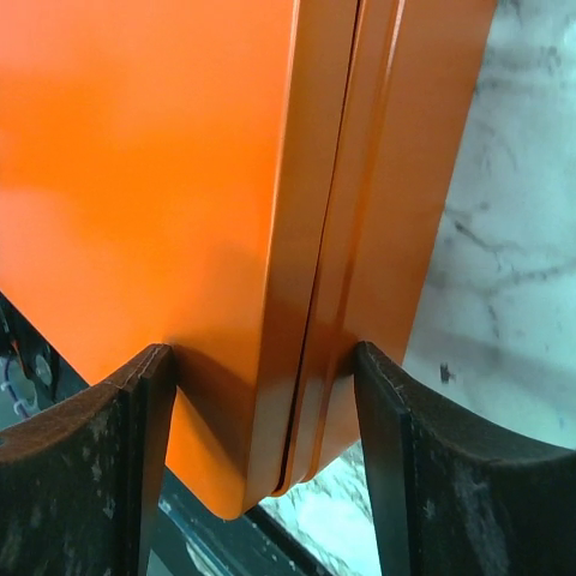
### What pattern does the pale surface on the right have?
Grey marble-like veining

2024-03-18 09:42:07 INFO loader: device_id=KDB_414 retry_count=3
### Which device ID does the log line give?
KDB_414

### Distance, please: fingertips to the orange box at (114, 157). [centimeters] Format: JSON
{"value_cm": 7.7}

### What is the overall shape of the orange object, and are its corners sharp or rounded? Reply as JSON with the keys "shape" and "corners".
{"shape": "rectangular box", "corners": "rounded"}

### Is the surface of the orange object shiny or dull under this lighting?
Shiny, with soft reflections

